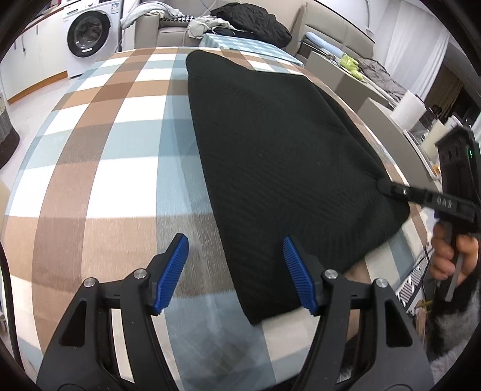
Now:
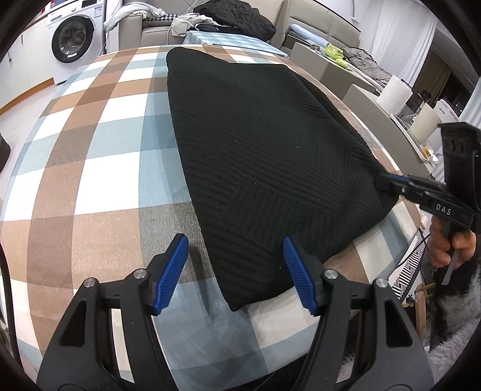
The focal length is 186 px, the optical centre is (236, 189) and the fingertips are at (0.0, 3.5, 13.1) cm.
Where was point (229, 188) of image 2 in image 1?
[250, 201]
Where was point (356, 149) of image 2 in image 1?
[370, 166]
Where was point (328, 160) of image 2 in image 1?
[346, 177]
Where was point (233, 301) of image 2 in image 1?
[250, 316]
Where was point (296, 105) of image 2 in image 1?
[314, 117]
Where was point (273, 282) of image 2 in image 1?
[286, 296]
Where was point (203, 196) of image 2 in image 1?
[226, 211]
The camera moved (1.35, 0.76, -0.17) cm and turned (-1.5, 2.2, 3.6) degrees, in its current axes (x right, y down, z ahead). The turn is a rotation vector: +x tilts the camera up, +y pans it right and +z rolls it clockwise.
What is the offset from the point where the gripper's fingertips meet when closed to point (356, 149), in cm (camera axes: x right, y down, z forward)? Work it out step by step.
Match in image 1: (370, 166)
Lens distortion: too large to triangulate
Depth ≈ 24.4 cm
Right of the camera ≈ 18.9 cm
Down from the camera ≈ -6.3 cm
Offset = (right, down, depth) - fingertips = (18.9, -6.3, 24.4) - (0.0, 3.5, 13.1) = (18.9, -9.8, 11.3) cm
Between the fingers? no
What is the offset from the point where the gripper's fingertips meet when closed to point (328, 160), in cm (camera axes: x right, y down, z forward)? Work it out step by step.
Match in image 1: (346, 177)
Lens distortion: too large to triangulate
Depth ≈ 22.4 cm
Right of the camera ≈ 12.3 cm
Down from the camera ≈ -3.9 cm
Offset = (right, down, depth) - fingertips = (12.3, -3.9, 22.4) - (0.0, 3.5, 13.1) = (12.3, -7.4, 9.3) cm
Between the fingers? no
